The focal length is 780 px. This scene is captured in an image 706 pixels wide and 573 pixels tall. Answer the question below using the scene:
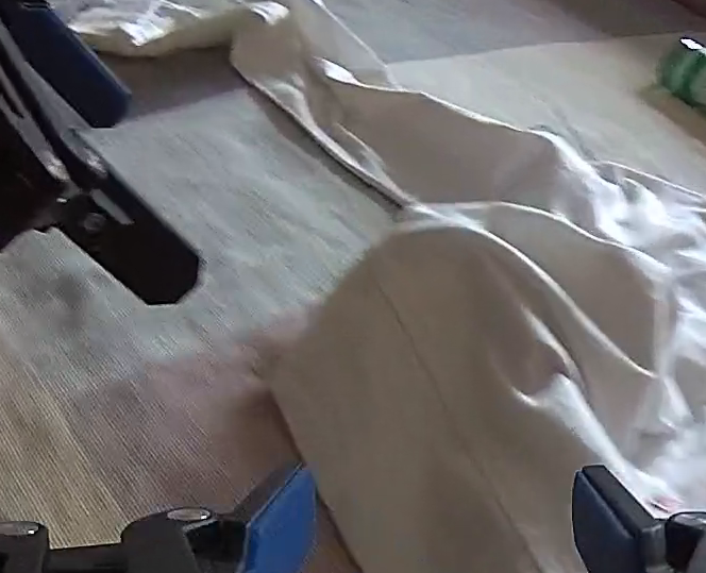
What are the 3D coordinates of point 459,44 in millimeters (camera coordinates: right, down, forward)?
(84, -197, 619)

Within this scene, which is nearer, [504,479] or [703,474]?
[504,479]

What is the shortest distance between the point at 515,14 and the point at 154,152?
0.433m

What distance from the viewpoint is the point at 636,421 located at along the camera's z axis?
0.275 metres

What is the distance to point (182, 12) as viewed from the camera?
541 mm

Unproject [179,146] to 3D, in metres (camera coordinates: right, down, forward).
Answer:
(-0.096, -0.076, 0.423)

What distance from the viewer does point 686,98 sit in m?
0.634

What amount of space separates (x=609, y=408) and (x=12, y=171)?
0.215m

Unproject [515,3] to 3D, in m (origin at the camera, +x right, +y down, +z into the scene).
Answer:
(0.155, -0.281, 0.736)

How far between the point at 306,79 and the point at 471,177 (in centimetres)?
12.9

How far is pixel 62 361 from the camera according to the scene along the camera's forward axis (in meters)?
0.297

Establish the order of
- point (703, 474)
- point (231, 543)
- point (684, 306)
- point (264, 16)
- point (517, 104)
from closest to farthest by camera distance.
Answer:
point (231, 543), point (703, 474), point (684, 306), point (264, 16), point (517, 104)

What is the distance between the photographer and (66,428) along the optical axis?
27.5cm

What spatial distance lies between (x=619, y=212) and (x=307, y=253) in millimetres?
198

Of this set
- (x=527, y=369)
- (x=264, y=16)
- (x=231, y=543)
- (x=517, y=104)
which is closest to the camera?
(x=231, y=543)

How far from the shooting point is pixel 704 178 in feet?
1.753

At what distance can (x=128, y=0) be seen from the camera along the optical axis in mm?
546

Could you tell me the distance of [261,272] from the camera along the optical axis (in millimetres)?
357

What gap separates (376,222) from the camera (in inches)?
15.83

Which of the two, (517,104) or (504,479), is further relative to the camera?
(517,104)

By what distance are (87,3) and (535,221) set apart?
41.1 cm

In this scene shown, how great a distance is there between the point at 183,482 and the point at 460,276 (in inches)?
5.03

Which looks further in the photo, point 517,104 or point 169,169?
point 517,104
